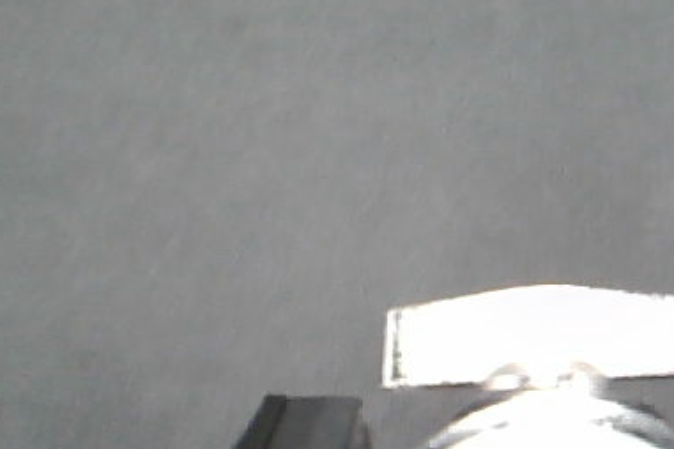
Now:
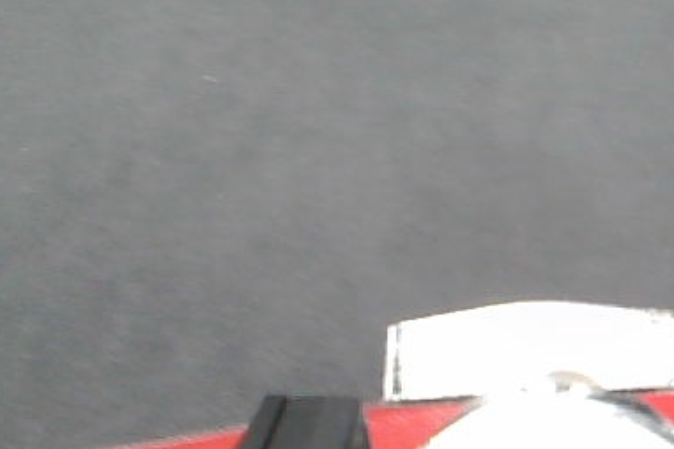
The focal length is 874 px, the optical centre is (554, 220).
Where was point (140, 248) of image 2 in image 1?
out of view
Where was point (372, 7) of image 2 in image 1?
[602, 198]
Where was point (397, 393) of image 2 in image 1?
moved
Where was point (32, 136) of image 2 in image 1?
[204, 325]
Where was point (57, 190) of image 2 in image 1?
[226, 405]
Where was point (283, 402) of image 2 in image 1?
on the gripper
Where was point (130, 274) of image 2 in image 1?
out of view
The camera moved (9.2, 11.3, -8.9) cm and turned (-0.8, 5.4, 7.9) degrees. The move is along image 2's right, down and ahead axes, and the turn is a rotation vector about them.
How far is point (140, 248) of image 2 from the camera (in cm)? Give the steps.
Same point in image 1: out of view, so can't triangulate
Depth ≈ 46.4 cm
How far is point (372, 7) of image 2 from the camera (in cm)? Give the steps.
Same point in image 1: (602, 198)
Lens distortion: small
Without the rotation = (602, 198) rotated by (0.8, -5.4, -7.9) degrees = (516, 185)
Shift in y = 185 - 7 = 178 px
Pixels from centre = 185 - 220 = -35 px
Depth = (focal length · move down - pixels from centre · move ahead) / shift = (874 · 11.3 - (-35) · (-8.9)) / 178 = (9876.2 - 311.5) / 178 = 9564.7 / 178 = 53.7 cm
